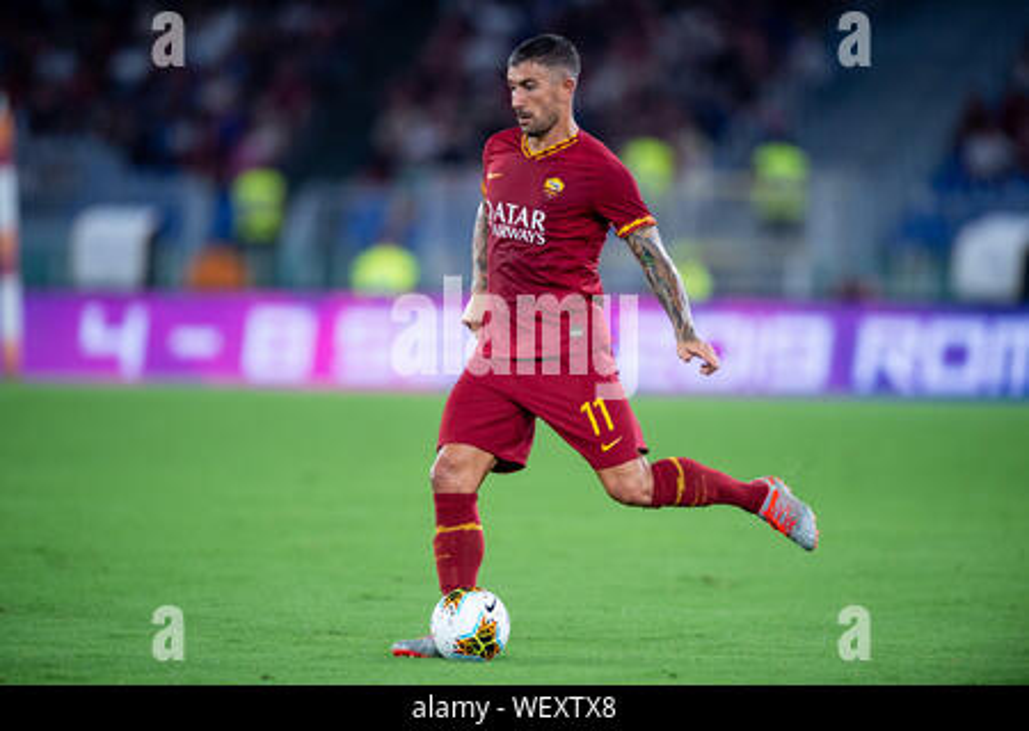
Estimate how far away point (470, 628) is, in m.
12.97
